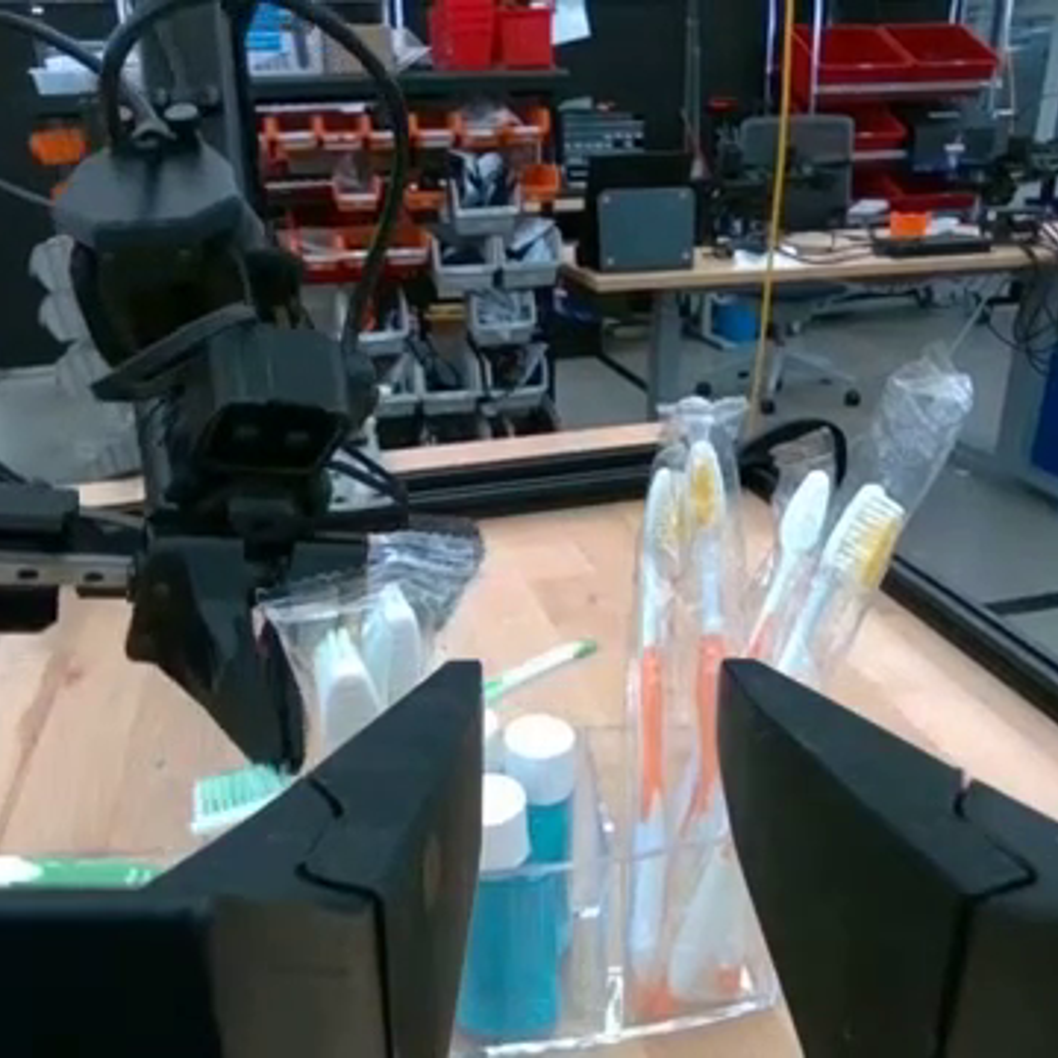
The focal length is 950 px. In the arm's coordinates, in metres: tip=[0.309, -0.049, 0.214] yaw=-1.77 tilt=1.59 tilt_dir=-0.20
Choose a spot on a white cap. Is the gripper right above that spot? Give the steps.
White cap: at (539, 736)
Spot straight below the gripper: below the picture
Offset right in the picture ≈ -0.009 m
Offset up in the picture ≈ 0.171 m
Picture right, in the arm's axes = (cos(yaw), sin(yaw)) = (cos(-1.77), sin(-1.77)) = (-0.198, -0.980)
Picture up, in the arm's axes = (-sin(yaw), cos(yaw)) = (0.980, -0.198)
Move = offset right × picture right + offset up × picture up = -0.009 × (-0.198, -0.980) + 0.171 × (0.980, -0.198) = (0.169, -0.025) m
Target = tip + move = (0.309, -0.049) + (0.169, -0.025) = (0.478, -0.074) m
Length of the move = √(0.169² + (-0.025)²) = 0.171 m
Lined up (within 0.02 m)? 0.171 ≥ 0.02, so no
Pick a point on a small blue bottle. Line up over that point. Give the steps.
Small blue bottle: at (512, 956)
Spot straight below the gripper: below the picture
Offset right in the picture ≈ -0.020 m
Offset up in the picture ≈ 0.135 m
Picture right, in the arm's axes = (cos(yaw), sin(yaw)) = (cos(-1.77), sin(-1.77)) = (-0.198, -0.980)
Picture up, in the arm's axes = (-sin(yaw), cos(yaw)) = (0.980, -0.198)
Move = offset right × picture right + offset up × picture up = -0.020 × (-0.198, -0.980) + 0.135 × (0.980, -0.198) = (0.136, -0.007) m
Target = tip + move = (0.309, -0.049) + (0.136, -0.007) = (0.445, -0.056) m
Length of the move = √(0.136² + (-0.007)²) = 0.136 m
Lined up before the move (within 0.02 m)? 0.136 ≥ 0.02, so no
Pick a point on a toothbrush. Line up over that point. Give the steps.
Toothbrush: at (800, 533)
Spot straight below the gripper: below the picture
Offset right in the picture ≈ 0.085 m
Offset up in the picture ≈ 0.214 m
Picture right, in the arm's axes = (cos(yaw), sin(yaw)) = (cos(-1.77), sin(-1.77)) = (-0.198, -0.980)
Picture up, in the arm's axes = (-sin(yaw), cos(yaw)) = (0.980, -0.198)
Move = offset right × picture right + offset up × picture up = 0.085 × (-0.198, -0.980) + 0.214 × (0.980, -0.198) = (0.193, -0.126) m
Target = tip + move = (0.309, -0.049) + (0.193, -0.126) = (0.502, -0.175) m
Length of the move = √(0.193² + (-0.126)²) = 0.230 m
Lined up before the move (within 0.02 m)? 0.230 ≥ 0.02, so no
